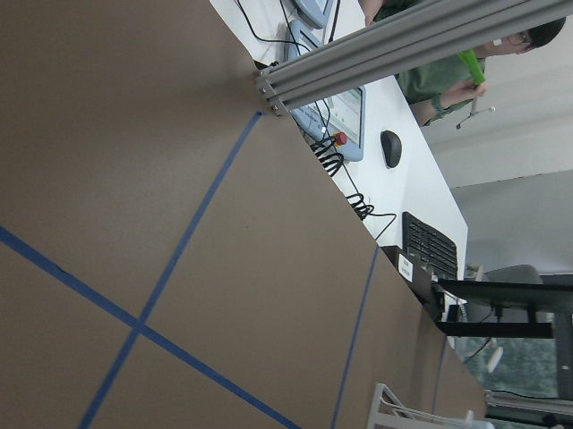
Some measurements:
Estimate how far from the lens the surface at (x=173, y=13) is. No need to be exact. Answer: roughly 52 centimeters
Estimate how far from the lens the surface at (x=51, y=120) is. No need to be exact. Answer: roughly 40 centimeters
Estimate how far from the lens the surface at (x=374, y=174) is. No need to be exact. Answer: roughly 105 centimeters
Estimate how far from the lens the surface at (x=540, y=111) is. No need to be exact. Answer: roughly 234 centimeters
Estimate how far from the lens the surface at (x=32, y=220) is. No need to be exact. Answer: roughly 37 centimeters
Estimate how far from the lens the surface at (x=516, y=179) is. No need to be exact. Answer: roughly 221 centimeters
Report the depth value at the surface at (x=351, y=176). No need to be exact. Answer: roughly 96 centimeters
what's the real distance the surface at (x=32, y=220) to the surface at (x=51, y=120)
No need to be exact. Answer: roughly 10 centimeters
